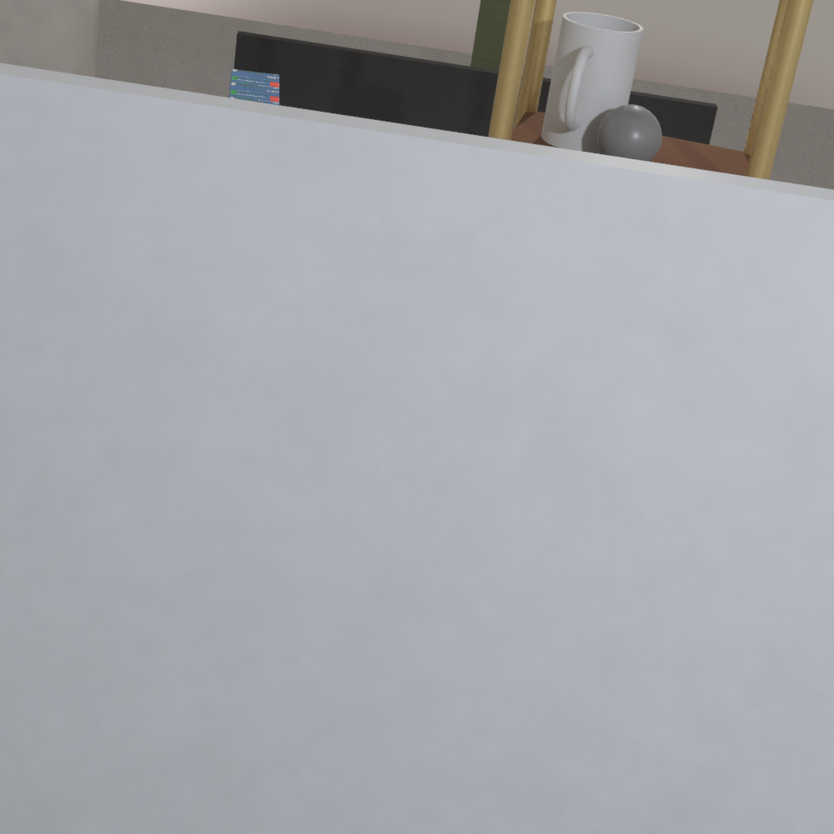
The mug at column 589, row 77 lies at a distance from point column 634, row 31 of about 0.2 ft.
The camera depth at the ball at column 630, row 133 is 4.5 ft.
Of the pair point column 776, row 57 and point column 523, row 78, the one farther out is point column 523, row 78.
Checking point column 555, row 620 against the mug at column 589, row 77, the farther from the camera turns out to be the mug at column 589, row 77.
Point column 634, row 31 appears at a camera distance of 4.6 ft.
Relative to the camera, point column 615, row 111 sits at a depth of 4.6 ft.
Taking depth into account, the ball at column 630, row 133 and point column 523, row 78 are 0.7 ft apart.
